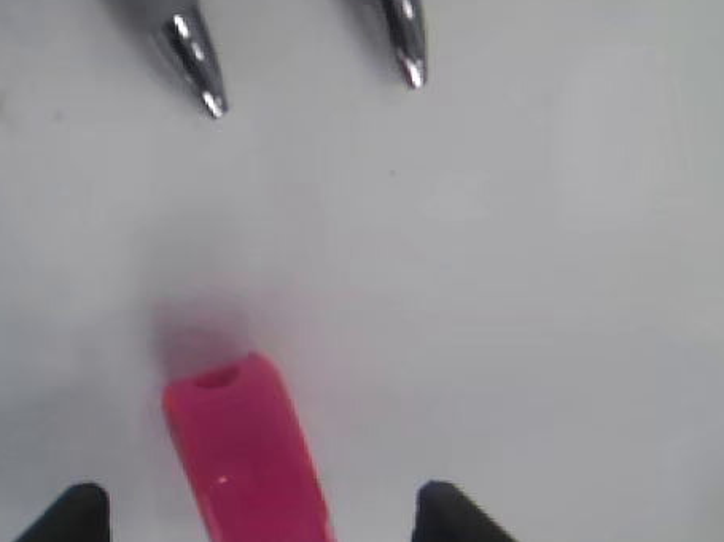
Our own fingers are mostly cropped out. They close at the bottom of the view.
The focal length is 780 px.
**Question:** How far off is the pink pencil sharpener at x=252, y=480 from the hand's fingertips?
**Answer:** 1.1 cm.

